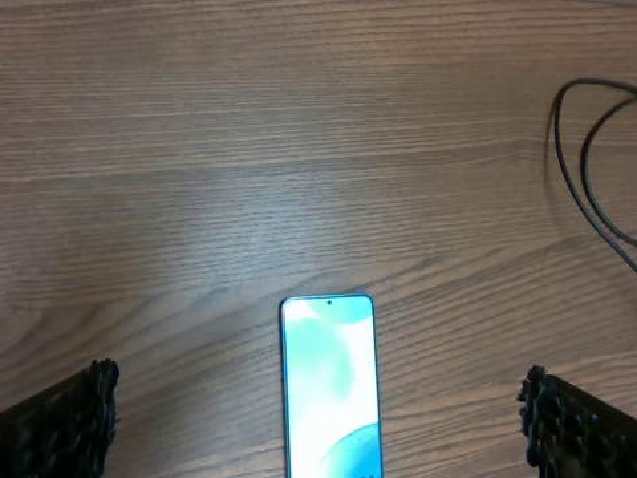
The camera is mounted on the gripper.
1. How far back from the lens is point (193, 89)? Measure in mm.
About 335 millimetres
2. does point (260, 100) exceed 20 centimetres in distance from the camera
Yes
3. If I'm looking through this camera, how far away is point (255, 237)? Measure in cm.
About 33.6 centimetres
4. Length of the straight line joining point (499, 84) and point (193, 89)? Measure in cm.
About 29.1 centimetres
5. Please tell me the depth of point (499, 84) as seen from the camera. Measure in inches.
About 16.6 inches
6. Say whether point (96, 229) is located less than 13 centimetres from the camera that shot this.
No
